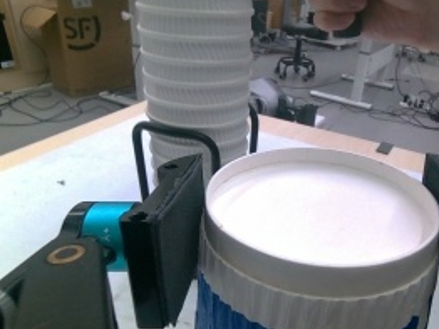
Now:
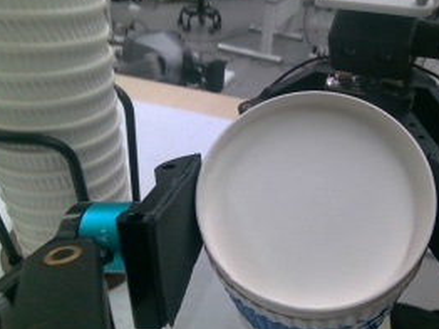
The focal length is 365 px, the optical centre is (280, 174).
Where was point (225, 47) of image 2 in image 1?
[317, 94]
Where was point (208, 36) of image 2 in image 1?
[302, 83]
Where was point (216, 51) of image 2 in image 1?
[309, 97]
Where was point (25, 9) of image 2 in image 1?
[203, 35]
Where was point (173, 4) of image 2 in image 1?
[272, 55]
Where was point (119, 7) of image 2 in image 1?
hidden
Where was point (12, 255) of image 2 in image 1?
hidden
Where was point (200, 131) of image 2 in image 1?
hidden
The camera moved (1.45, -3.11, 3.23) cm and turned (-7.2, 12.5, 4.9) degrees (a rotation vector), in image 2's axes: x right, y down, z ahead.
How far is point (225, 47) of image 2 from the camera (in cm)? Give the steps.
In image 1: (317, 94)
Lens distortion: small
With the camera's turn undone = (317, 94) rotated by (7.2, -12.5, -4.9) degrees = (228, 44)
Shift in x = 228 - 225 = 3 px, too small to triangulate
Estimated depth ~ 269.5 cm
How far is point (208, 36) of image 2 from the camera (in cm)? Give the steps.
In image 1: (302, 83)
Lens distortion: small
With the camera's turn undone = (302, 83) rotated by (7.2, -12.5, -4.9) degrees = (211, 33)
Shift in x = 211 - 208 = 3 px, too small to triangulate
Estimated depth ~ 295.1 cm
